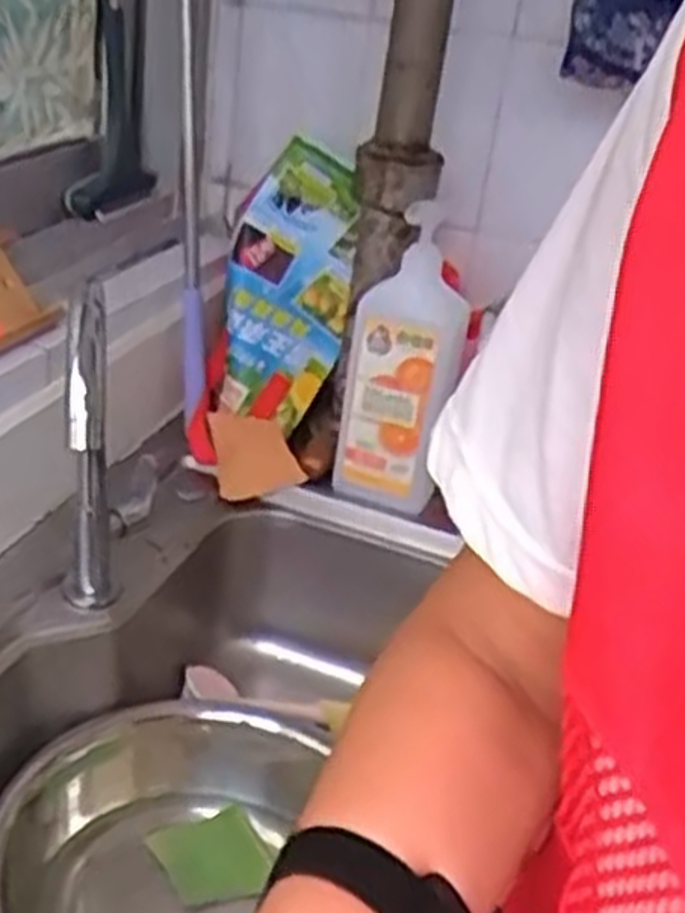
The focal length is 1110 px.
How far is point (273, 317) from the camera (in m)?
1.151
